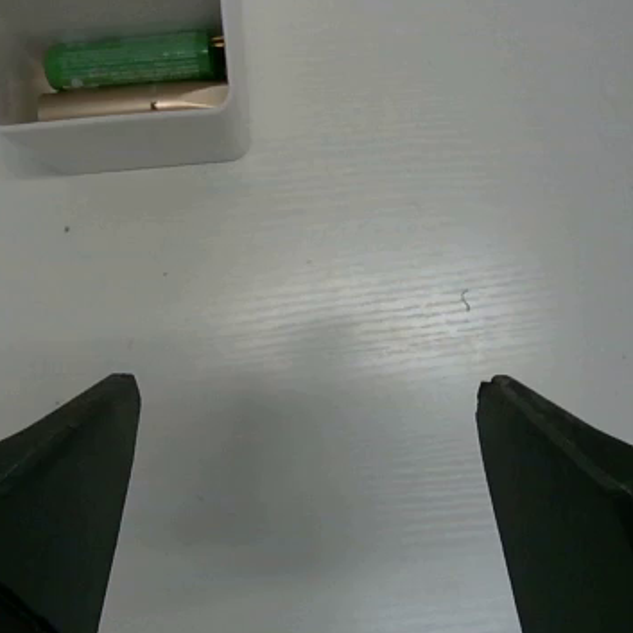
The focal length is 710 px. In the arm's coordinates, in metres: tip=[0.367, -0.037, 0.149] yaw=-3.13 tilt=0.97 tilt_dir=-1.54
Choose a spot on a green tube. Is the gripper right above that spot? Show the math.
Green tube: at (131, 61)
Going straight down, the gripper lands at: (318, 380)
Gap right in the image ~ -0.074 m
Gap up in the image ~ 0.128 m
Image right, in the arm's axes = (cos(yaw), sin(yaw)) = (cos(-3.13), sin(-3.13)) = (-1.000, -0.012)
Image up, in the arm's axes = (-sin(yaw), cos(yaw)) = (0.012, -1.000)
Move = gap right * image right + gap up * image up = -0.074 * (-1.000, -0.012) + 0.128 * (0.012, -1.000) = (0.076, -0.127) m
Goal = tip + move = (0.367, -0.037) + (0.076, -0.127) = (0.443, -0.164) m
Distance to move = sqrt(0.076**2 + (-0.127)**2) = 0.148 m
Lined up (within 0.02 m)? 0.148 >= 0.02, so no
